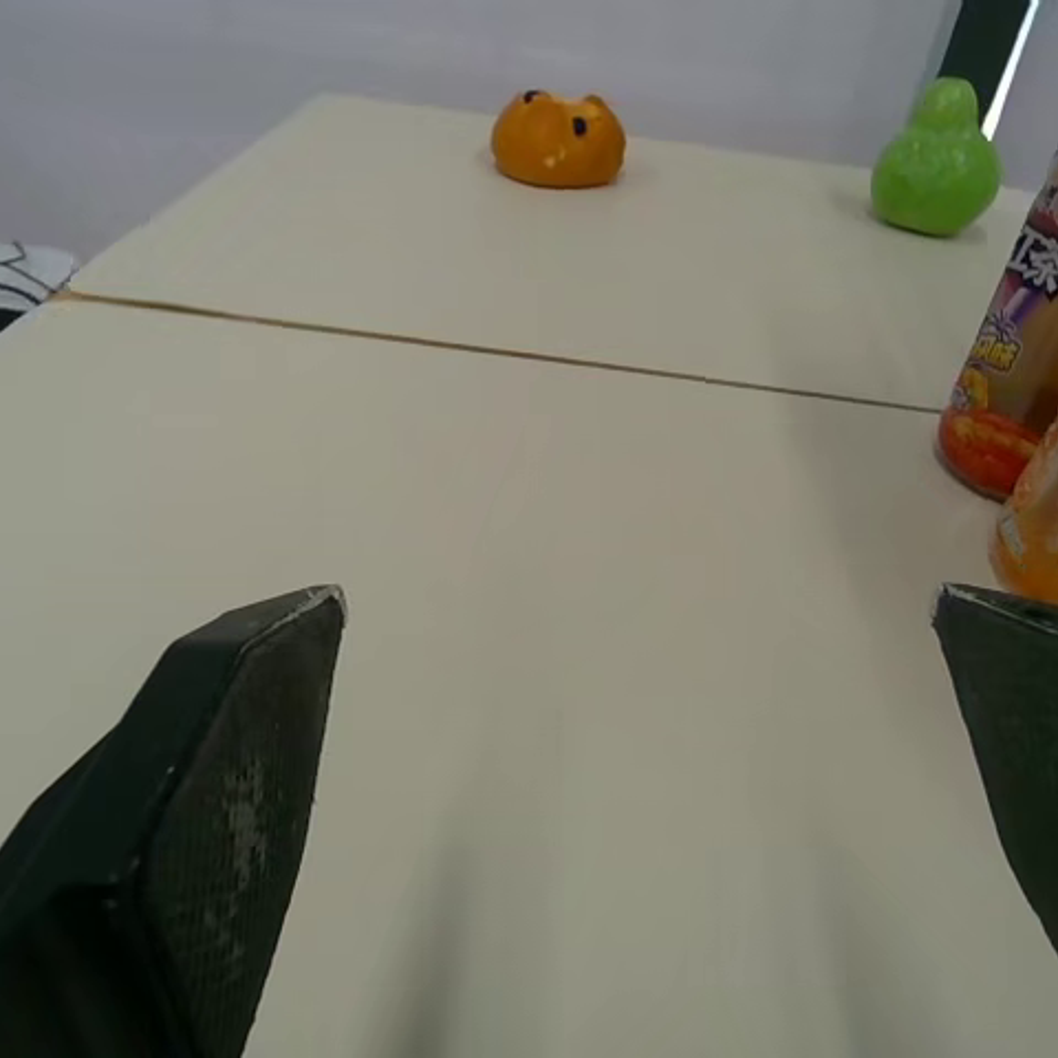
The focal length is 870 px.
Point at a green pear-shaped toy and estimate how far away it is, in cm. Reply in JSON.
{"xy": [940, 175], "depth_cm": 52.0}
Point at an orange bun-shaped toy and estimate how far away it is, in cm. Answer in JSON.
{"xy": [552, 142], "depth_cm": 51.4}
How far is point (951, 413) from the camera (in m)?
0.31
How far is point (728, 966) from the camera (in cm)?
16.2
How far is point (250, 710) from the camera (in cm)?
7.3
